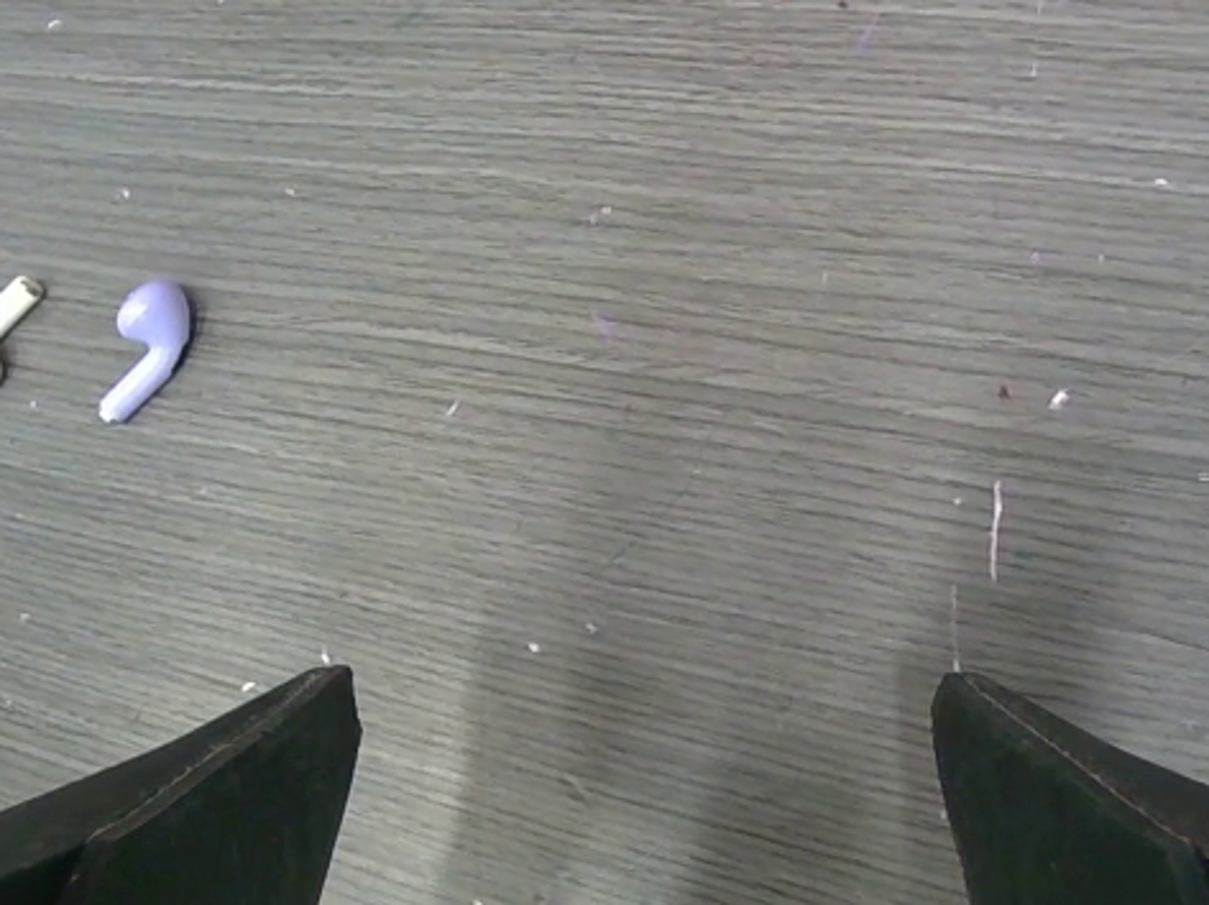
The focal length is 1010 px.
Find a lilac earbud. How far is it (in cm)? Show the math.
Position in the image: (154, 318)
Edge pixels: (137, 410), (163, 279)
Size in the image = √((163 − 137)² + (410 − 279)²) = 134 px
True size ≈ 2.9 cm
Distance from the camera = focal length × true size / size in the image = 1010 × 2.9 / 134 = 21.9 cm
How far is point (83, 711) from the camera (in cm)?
21.4
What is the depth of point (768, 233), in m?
0.19
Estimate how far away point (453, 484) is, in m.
0.20
